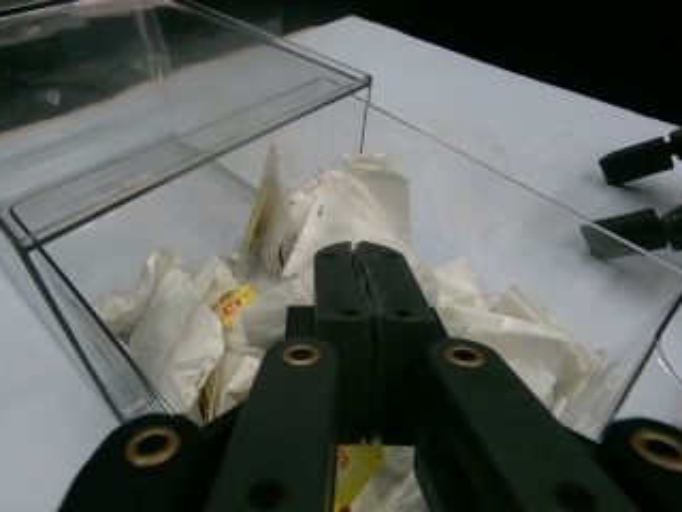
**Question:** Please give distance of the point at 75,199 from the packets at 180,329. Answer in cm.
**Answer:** approx. 18.9 cm

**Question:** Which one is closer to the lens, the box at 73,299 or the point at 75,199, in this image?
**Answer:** the box at 73,299

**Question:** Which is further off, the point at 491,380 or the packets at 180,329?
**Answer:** the packets at 180,329

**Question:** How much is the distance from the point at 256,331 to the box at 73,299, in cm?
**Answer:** approx. 6.2 cm

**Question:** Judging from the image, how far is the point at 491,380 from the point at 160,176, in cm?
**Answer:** approx. 12.0 cm

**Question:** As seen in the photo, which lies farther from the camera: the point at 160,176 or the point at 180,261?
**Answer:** the point at 180,261

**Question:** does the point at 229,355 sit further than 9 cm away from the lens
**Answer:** yes

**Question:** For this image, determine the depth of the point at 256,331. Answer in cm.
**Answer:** approx. 16.6 cm

